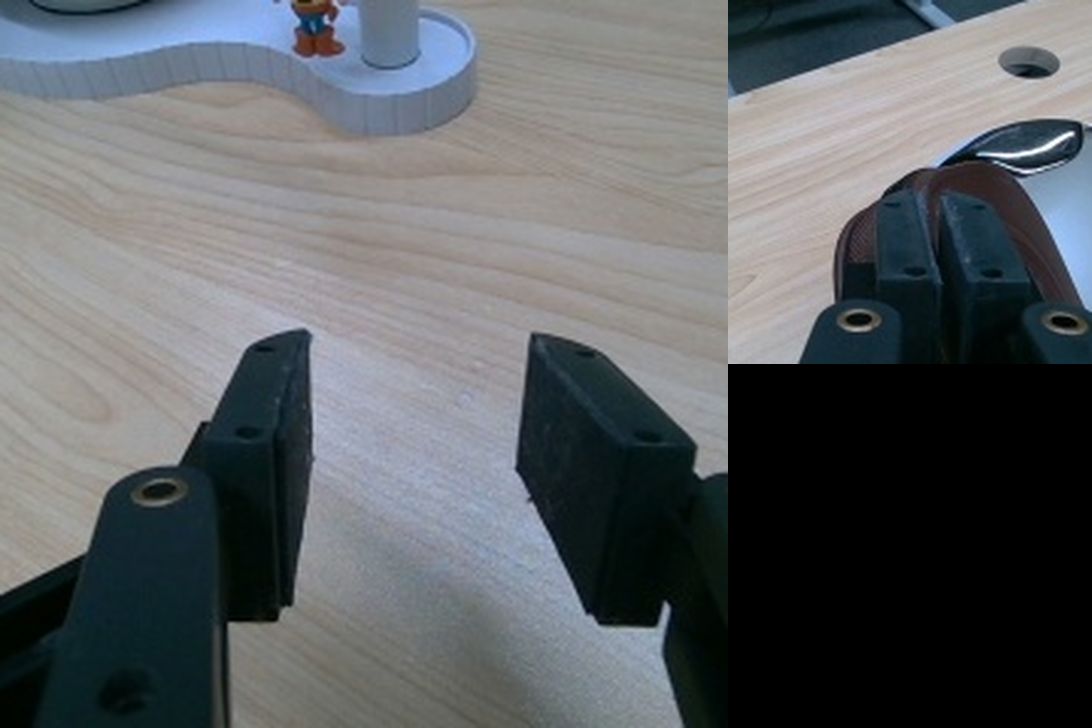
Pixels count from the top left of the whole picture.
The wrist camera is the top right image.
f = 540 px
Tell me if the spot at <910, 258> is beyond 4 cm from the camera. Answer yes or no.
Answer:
yes
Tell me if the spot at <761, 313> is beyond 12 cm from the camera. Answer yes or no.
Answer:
yes
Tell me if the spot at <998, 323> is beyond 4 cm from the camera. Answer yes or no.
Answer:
yes
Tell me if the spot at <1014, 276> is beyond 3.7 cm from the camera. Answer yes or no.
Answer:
yes
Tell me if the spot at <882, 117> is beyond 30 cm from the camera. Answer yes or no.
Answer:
yes
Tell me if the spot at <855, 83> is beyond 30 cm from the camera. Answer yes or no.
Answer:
yes
